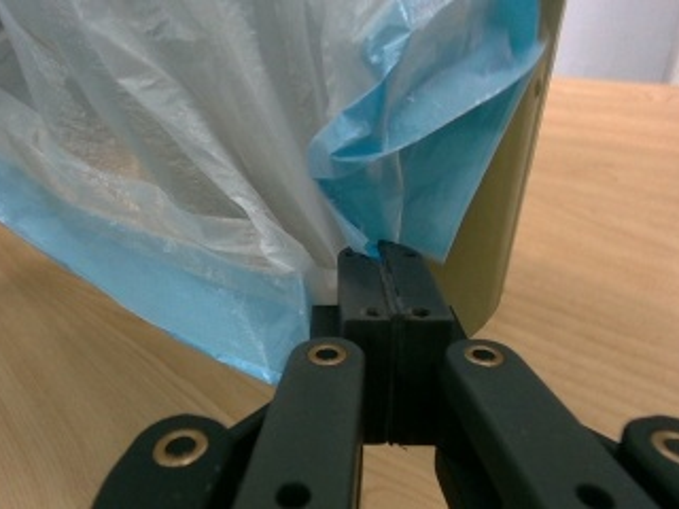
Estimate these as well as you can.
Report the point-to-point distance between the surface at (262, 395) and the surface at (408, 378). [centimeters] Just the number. 15.6
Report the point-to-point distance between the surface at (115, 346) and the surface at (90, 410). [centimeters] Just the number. 4.3
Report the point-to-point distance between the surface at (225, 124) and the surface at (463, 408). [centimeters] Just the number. 9.5
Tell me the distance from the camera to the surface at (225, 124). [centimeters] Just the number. 12.3
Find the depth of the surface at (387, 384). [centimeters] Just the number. 8.1
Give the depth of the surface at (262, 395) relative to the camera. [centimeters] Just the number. 22.0
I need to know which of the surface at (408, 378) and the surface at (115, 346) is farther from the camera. surface at (115, 346)
